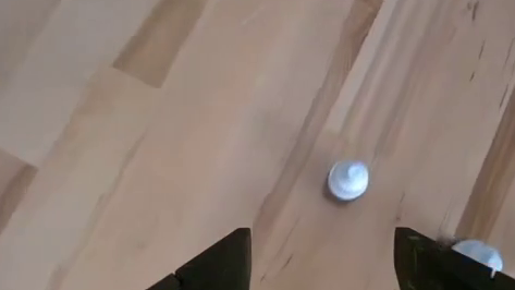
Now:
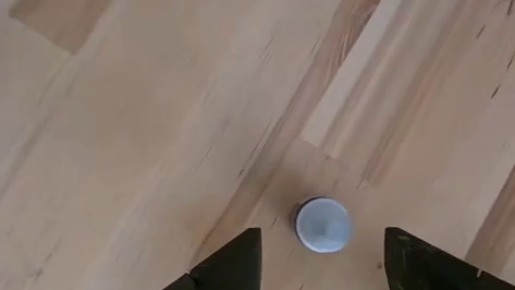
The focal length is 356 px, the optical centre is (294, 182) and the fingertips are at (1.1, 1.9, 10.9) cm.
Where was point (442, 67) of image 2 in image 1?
[427, 63]
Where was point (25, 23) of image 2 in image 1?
[123, 70]
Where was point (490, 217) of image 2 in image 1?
[483, 170]
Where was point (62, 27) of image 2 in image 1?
[148, 70]
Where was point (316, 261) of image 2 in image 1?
[346, 212]
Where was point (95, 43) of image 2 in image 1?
[172, 78]
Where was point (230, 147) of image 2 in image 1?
[273, 142]
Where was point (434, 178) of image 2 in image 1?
[433, 146]
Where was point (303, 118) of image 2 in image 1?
[324, 114]
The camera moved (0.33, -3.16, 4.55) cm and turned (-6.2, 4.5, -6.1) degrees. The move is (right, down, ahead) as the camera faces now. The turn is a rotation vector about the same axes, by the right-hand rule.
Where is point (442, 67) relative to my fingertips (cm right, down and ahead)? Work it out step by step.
Match in image 1: (427, 63)
Lens distortion: small
With the camera's turn undone = (427, 63) rotated by (6.2, -4.5, 6.1) degrees = (415, 36)
Shift in y = 36 - 67 = -31 px
Pixels from centre = 36 - 182 = -146 px
Depth = (focal length × move down - pixels from centre × move ahead) / shift = (356 × (-3.16) - (-146) × 4.55) / (-31) = (-1124.96 - (-664.3)) / (-31) = -460.66 / (-31) = 14.9 cm
Right of the camera = (x - centre x) × depth / focal length = (442 - 294) × 14.9 / 356 = 6.2 cm
Down from the camera = (y - centre y) × depth / focal length = (67 - 182) × 14.9 / 356 = -4.8 cm
Offset = (right, down, depth) - fingertips = (6.2, -4.8, 14.9) - (1.1, 1.9, 10.9) = (5.1, -6.7, 4.0) cm
Between the fingers? no
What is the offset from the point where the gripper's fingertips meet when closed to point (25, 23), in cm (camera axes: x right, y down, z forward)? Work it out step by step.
Match in image 1: (123, 70)
Lens distortion: small
With the camera's turn undone = (123, 70) rotated by (6.2, -4.5, 6.1) degrees = (95, -1)
Shift in x = 95 - 25 = 70 px
Pixels from centre = 95 - 294 = -199 px
Depth = (focal length × move right - pixels from centre × move ahead) / shift = (356 × 0.33 - (-199) × 4.55) / 70 = (117.48 - (-905.45)) / 70 = 1022.93 / 70 = 14.6 cm
Right of the camera ≈ -11.2 cm
Down from the camera ≈ -6.6 cm
Offset = (right, down, depth) - fingertips = (-11.2, -6.6, 14.6) - (1.1, 1.9, 10.9) = (-12.3, -8.5, 3.7) cm
Between the fingers? no
